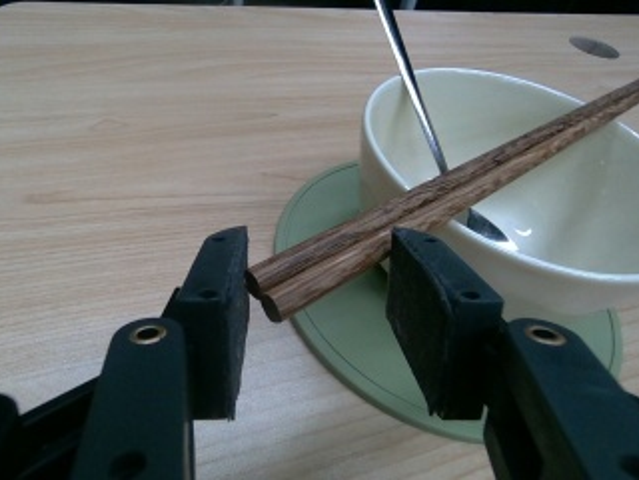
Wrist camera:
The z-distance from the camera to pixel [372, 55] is 36.6 centimeters.
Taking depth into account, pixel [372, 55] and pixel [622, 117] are 20.4 centimeters apart.
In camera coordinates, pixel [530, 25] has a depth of 49.0 centimeters.
